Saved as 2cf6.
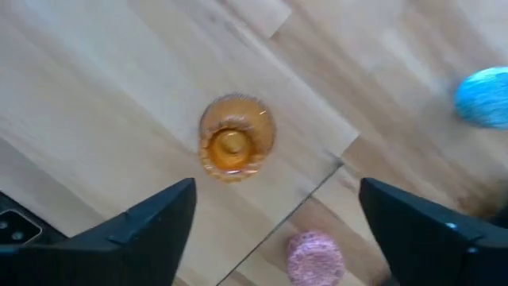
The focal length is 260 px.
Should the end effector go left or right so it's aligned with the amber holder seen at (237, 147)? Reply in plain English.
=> Easy: left.
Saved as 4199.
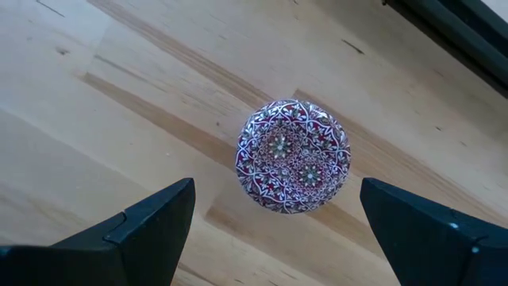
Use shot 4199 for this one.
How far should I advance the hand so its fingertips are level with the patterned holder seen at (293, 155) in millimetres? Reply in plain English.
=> About 28 mm, forward only.
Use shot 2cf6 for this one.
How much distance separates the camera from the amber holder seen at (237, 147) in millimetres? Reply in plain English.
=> About 228 mm from the camera.
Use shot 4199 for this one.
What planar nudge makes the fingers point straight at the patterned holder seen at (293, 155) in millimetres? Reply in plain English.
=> Correction is 7 mm right and 2 mm up.
